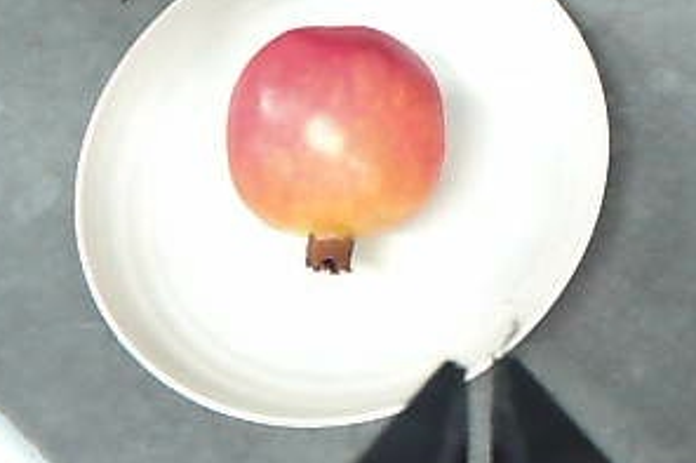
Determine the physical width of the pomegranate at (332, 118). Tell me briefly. Maybe 7.9 cm.
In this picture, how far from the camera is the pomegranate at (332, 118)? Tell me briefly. 36.1 cm, roughly.
